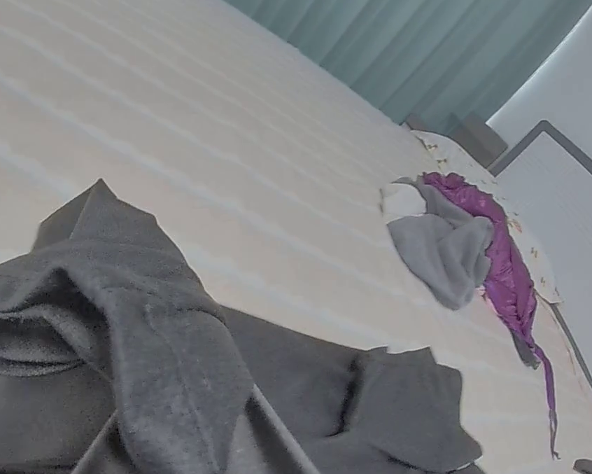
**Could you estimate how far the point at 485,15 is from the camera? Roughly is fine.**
147cm

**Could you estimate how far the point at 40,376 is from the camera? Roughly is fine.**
12cm

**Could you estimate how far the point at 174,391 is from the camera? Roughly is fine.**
7cm

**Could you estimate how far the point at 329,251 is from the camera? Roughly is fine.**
42cm

